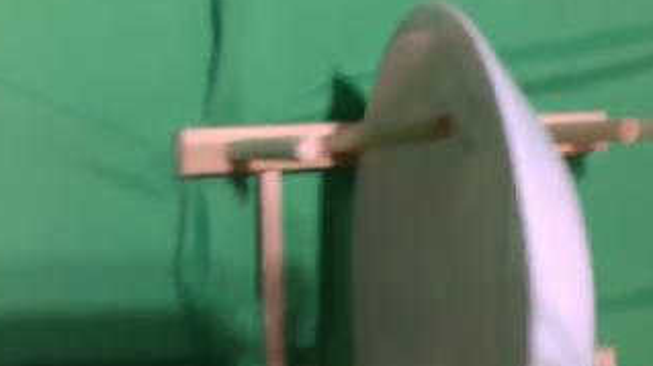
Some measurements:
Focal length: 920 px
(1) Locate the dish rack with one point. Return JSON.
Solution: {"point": [273, 266]}
